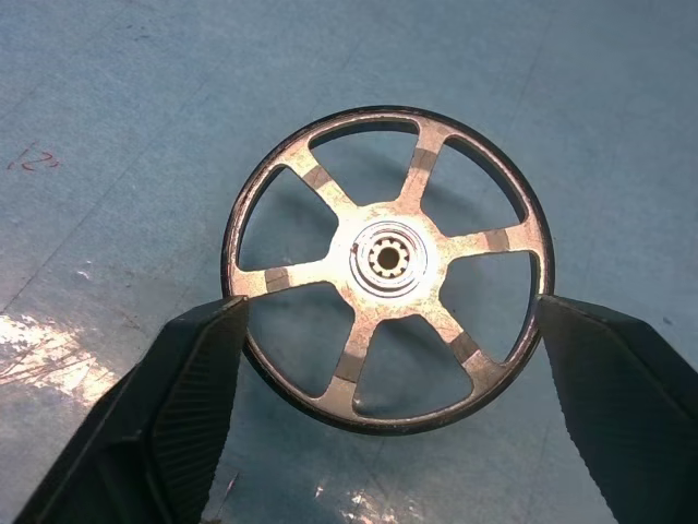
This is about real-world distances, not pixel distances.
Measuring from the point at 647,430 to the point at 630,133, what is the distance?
17.6cm

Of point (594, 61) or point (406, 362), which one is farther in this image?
point (594, 61)

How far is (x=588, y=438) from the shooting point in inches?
3.15

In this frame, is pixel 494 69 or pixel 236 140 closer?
pixel 236 140

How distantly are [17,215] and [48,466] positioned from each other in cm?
7.1

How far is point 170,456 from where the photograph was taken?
0.062m

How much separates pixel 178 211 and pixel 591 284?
0.493ft

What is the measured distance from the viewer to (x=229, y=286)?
10.5 centimetres

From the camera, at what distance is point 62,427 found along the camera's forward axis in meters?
0.110

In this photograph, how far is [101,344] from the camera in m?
0.119

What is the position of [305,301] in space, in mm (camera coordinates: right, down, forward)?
(-12, 12, 135)

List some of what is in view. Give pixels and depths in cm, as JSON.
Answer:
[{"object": "spoked rotor", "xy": [388, 263], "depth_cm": 10.5}]

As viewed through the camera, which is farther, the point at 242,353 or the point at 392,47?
the point at 392,47

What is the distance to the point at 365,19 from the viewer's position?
0.182 m

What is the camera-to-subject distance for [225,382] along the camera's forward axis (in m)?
0.083

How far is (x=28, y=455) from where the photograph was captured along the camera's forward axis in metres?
0.107

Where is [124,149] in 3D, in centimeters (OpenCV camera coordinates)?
(-7.1, -3.7, 13.9)

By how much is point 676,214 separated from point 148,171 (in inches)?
8.33
